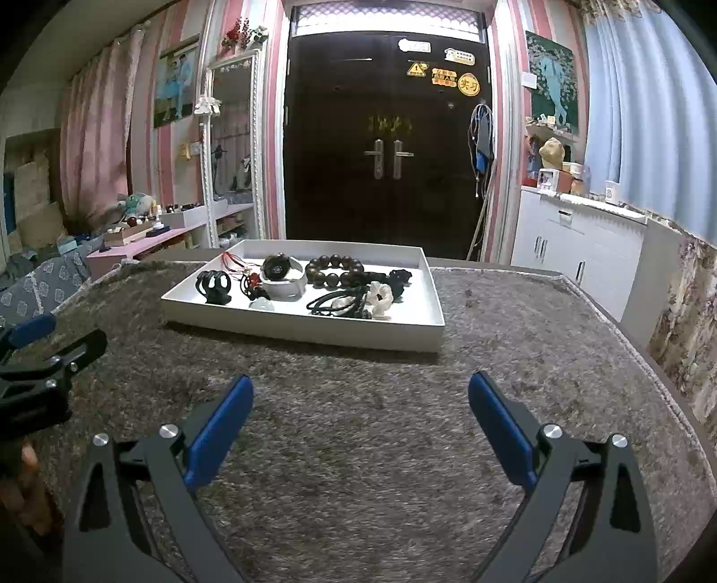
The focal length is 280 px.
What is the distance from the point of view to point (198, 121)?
133.5 cm

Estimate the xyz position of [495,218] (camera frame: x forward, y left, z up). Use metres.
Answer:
(1.616, -0.903, 0.501)

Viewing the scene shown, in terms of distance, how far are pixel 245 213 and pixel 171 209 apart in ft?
3.04

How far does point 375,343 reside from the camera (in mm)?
263

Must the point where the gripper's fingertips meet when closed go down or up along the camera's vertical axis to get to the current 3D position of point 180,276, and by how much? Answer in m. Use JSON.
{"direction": "up", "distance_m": 0.069}

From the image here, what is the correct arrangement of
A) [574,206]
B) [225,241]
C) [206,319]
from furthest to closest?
[225,241] → [574,206] → [206,319]

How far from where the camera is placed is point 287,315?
0.852 feet

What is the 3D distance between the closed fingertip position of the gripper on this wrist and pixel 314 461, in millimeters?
84

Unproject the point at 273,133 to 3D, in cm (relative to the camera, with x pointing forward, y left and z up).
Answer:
(153.7, 56.7, 106.0)

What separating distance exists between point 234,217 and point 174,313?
2124 mm

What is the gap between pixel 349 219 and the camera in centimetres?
189.8

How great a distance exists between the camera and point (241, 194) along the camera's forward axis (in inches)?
72.59

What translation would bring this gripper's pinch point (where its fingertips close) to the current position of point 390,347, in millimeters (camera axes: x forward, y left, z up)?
(134, -30, -15)

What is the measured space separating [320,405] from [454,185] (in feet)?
6.09

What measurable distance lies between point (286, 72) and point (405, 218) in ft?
4.61

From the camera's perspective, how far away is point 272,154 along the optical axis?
1582 millimetres

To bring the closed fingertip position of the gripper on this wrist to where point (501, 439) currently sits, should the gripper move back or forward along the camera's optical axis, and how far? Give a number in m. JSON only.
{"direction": "back", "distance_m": 0.059}

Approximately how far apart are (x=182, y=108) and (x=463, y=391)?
219.0 centimetres

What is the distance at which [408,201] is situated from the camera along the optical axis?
5.902 ft

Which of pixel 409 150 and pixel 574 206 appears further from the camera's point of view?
pixel 409 150

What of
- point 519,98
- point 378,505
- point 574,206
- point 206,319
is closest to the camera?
point 378,505

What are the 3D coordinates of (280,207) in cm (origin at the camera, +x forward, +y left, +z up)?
(182.1, 55.1, 61.3)

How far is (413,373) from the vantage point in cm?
23.8

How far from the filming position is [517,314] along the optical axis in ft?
1.10

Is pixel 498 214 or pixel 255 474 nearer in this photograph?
pixel 255 474

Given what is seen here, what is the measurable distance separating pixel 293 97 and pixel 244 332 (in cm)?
193.4
